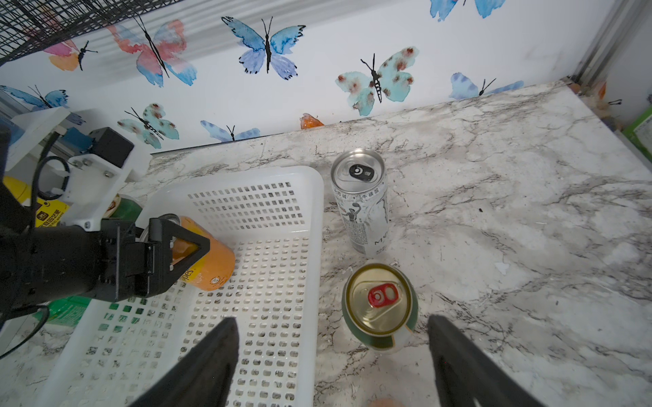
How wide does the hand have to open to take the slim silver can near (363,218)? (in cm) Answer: 4.9 cm
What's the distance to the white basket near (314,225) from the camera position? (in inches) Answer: 9.7 in
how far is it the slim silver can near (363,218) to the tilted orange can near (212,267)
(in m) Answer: 0.209 m
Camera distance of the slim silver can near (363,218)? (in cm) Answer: 23.6 cm
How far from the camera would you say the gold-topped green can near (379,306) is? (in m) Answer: 0.183 m
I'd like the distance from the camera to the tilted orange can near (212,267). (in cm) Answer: 29.9 cm
